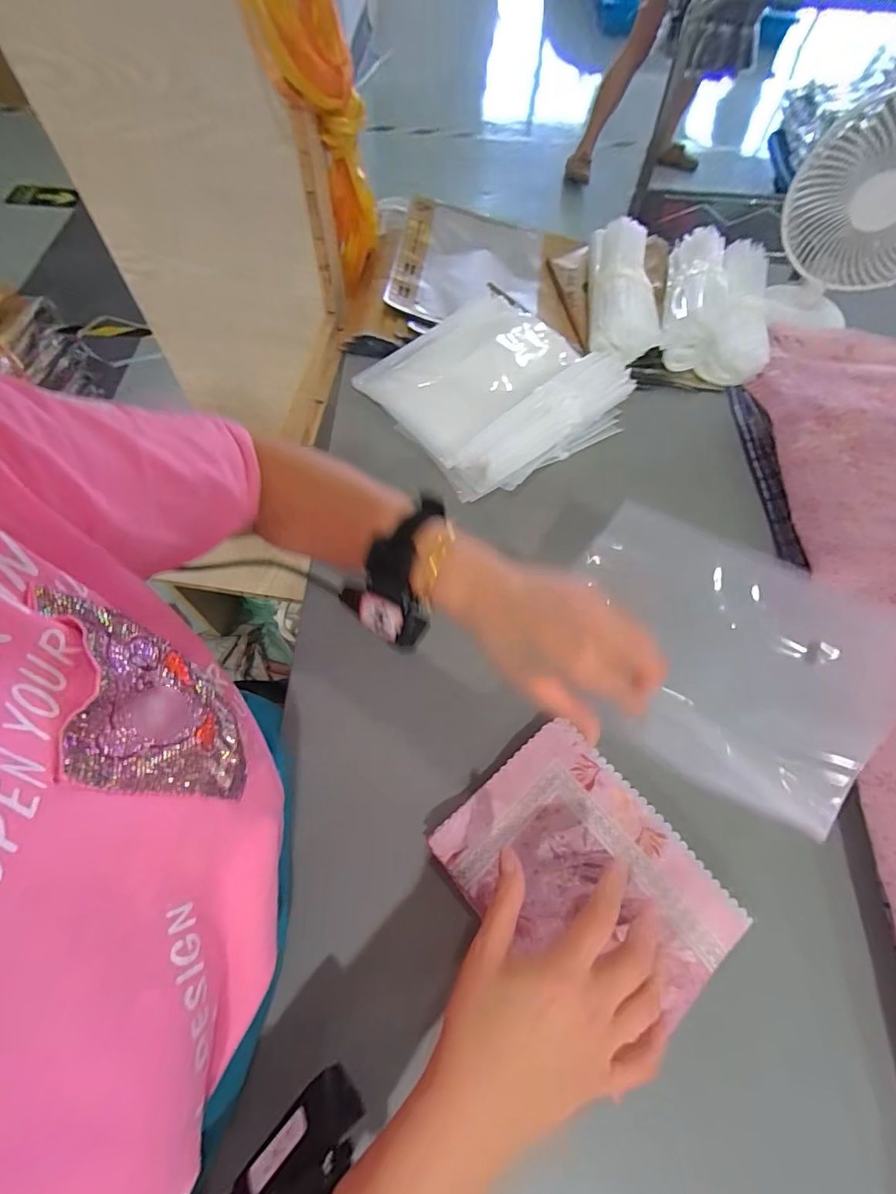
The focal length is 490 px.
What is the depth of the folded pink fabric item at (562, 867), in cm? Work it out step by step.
Edge pixels: (486, 780), (699, 996)
Actual size ≈ 23.5 cm
Size in the image = sqrt((699 - 486)^2 + (996 - 780)^2) = 303 px
Depth = focal length * actual size / size in the image = 490 * 23.5 / 303 = 38.0 cm
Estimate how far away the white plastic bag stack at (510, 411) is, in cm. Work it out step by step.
Edge pixels: (444, 476), (623, 363)
Actual size ≈ 26.6 cm
Size in the image = sqrt((623 - 444)^2 + (476 - 363)^2) = 212 px
Depth = focal length * actual size / size in the image = 490 * 26.6 / 212 = 61.5 cm
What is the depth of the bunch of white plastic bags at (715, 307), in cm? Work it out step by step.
Edge pixels: (712, 227), (713, 387)
Actual size ≈ 21.7 cm
Size in the image = sqrt((713 - 712)^2 + (387 - 227)^2) = 160 px
Depth = focal length * actual size / size in the image = 490 * 21.7 / 160 = 66.5 cm
